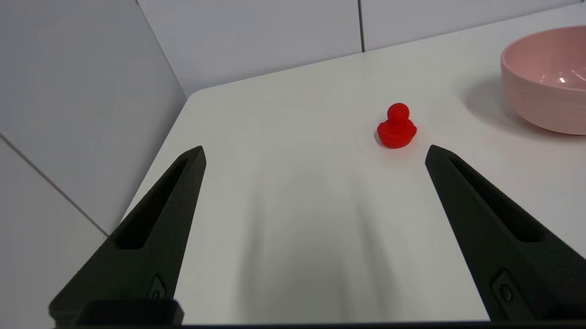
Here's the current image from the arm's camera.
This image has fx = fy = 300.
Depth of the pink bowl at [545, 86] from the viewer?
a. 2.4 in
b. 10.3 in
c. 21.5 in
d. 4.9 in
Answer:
b. 10.3 in
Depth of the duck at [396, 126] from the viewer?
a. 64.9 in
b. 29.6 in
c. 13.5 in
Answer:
c. 13.5 in
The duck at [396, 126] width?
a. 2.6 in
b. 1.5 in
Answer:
b. 1.5 in
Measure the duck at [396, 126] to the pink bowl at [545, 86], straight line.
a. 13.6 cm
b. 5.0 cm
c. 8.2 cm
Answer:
a. 13.6 cm
